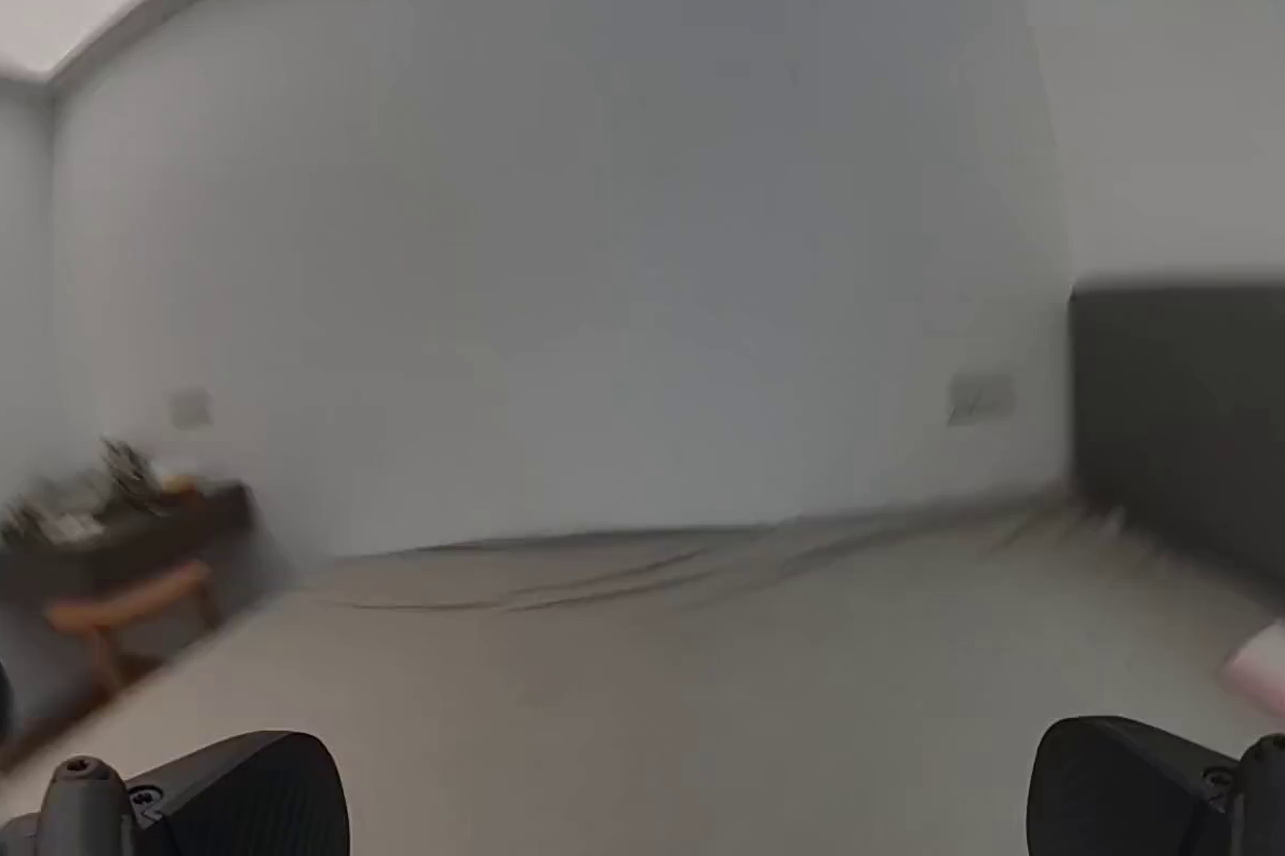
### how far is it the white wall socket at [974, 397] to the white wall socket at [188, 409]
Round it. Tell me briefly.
It's about 220 centimetres.

